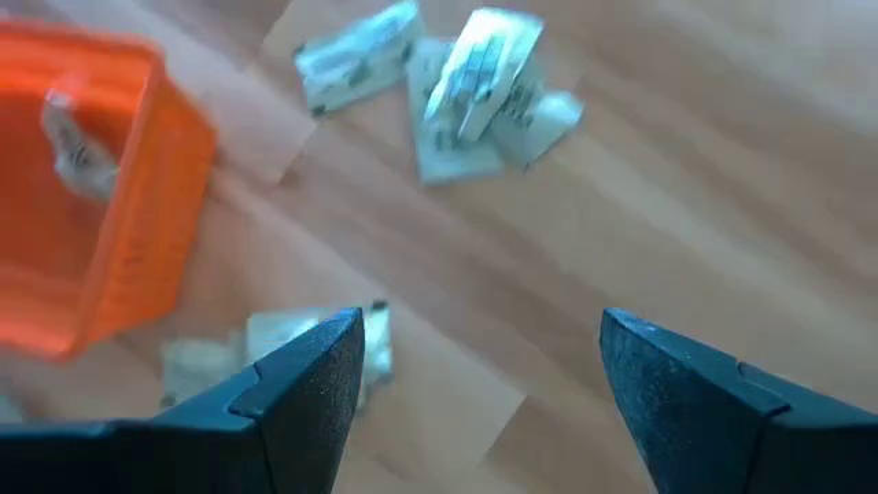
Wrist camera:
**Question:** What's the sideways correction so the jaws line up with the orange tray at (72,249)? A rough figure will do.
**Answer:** 8 in left.

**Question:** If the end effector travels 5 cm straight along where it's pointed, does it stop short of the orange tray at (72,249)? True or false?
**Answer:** True.

